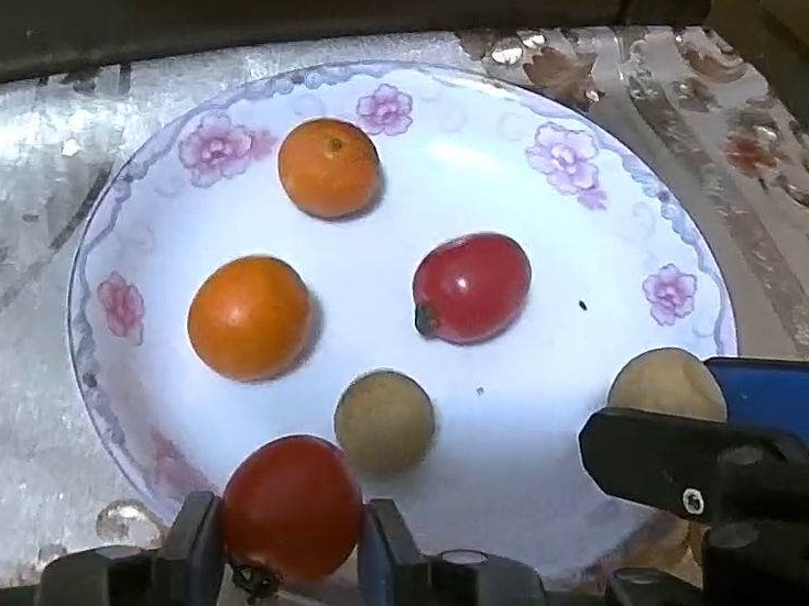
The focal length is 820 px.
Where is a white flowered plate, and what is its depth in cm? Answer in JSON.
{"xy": [553, 157], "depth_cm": 25.4}
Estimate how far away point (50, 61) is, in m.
0.285
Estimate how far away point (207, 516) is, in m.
0.136
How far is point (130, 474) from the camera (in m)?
0.177
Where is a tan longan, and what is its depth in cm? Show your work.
Pixel: (384, 421)
Edges: (357, 379), (414, 468)
Size in the image = √((414 − 357)² + (468 − 379)²) = 106 px
Actual size ≈ 2.6 cm
Distance from the camera = focal length × actual size ÷ size in the image = 820 × 2.6 ÷ 106 = 20.1 cm
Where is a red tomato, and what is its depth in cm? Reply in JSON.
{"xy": [294, 506], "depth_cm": 14.1}
